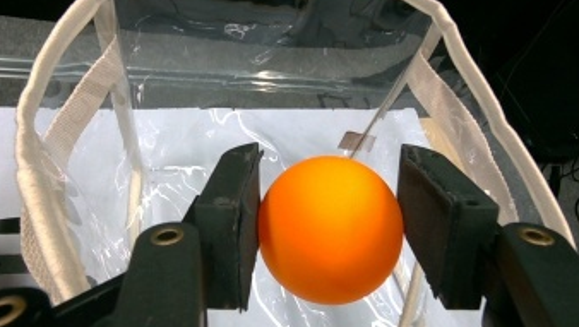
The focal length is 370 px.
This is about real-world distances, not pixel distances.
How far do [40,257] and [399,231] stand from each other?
14.4 cm

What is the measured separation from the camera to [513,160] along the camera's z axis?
0.644 ft

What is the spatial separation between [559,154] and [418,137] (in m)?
1.25

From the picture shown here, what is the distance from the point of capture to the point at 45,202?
0.12 metres

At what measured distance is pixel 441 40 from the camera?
253mm

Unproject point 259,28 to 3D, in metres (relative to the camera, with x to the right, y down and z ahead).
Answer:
(-0.023, -0.105, 0.286)

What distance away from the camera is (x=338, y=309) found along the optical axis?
332 millimetres

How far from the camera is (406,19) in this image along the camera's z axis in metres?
0.27

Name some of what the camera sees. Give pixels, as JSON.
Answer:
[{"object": "clear vinyl bag", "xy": [65, 118]}]

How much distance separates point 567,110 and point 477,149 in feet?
4.46

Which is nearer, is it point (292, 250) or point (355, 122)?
point (292, 250)

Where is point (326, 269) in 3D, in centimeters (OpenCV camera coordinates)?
(0.8, 2.4, 8.5)

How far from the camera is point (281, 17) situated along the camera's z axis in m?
0.28

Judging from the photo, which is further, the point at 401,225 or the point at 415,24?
the point at 415,24

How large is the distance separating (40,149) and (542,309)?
16.0 centimetres

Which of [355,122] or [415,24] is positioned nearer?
[415,24]

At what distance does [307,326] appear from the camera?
31.8cm

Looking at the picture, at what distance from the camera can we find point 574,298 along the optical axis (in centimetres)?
5.3
